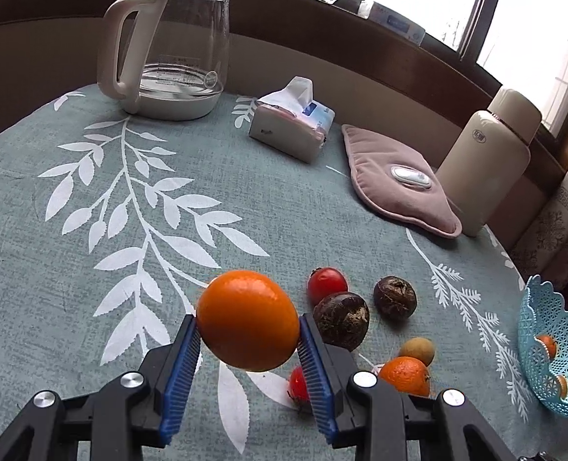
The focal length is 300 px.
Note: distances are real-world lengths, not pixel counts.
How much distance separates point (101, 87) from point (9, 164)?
145mm

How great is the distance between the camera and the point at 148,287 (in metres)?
0.176

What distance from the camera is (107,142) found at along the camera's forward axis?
10.33 inches

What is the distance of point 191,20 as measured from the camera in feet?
0.980

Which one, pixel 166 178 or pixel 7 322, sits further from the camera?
pixel 166 178

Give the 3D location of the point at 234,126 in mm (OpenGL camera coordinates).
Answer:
(-64, 140, -389)

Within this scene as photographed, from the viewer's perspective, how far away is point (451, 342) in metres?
0.238

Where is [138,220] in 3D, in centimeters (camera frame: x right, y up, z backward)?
(-11.0, 0.8, -21.1)

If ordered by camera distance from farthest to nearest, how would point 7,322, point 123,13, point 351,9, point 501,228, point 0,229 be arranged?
1. point 501,228
2. point 351,9
3. point 123,13
4. point 0,229
5. point 7,322

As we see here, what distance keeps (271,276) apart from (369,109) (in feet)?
1.633

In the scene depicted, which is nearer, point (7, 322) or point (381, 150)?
point (7, 322)

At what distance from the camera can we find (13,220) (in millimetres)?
158

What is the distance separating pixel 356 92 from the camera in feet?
1.840

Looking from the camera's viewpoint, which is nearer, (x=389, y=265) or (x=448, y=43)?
(x=389, y=265)

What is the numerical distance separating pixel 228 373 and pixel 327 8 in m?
0.586

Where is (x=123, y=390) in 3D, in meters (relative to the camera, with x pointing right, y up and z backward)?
(-0.042, -0.042, -0.064)

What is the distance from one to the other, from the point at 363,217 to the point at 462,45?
0.670 meters

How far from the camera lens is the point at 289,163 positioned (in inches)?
13.95

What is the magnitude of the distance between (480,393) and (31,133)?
50.9 centimetres

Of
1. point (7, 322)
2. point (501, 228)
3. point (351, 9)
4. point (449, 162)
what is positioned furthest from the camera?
point (501, 228)

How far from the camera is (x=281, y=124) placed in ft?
1.186

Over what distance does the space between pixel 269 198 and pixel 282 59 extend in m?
0.371

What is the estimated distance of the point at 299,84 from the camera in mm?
422
